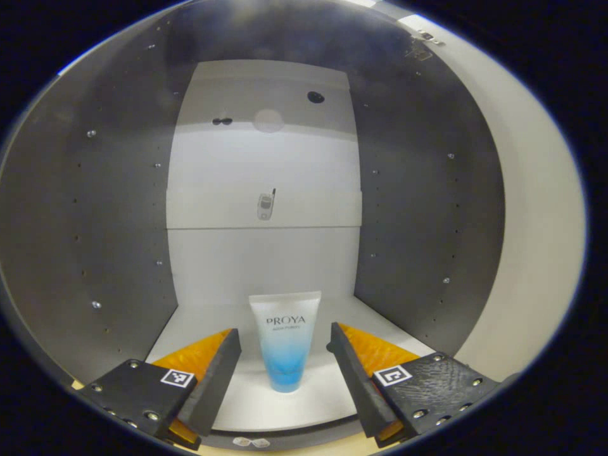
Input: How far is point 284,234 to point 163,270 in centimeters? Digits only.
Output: 24.0
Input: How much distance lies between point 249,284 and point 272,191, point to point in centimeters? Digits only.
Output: 21.1
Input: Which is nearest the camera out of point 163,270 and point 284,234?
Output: point 163,270
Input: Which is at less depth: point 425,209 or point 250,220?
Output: point 425,209
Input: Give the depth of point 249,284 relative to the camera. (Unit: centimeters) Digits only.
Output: 37.2
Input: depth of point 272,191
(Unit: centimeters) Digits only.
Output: 37.7
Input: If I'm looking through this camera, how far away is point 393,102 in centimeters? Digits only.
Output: 27.6
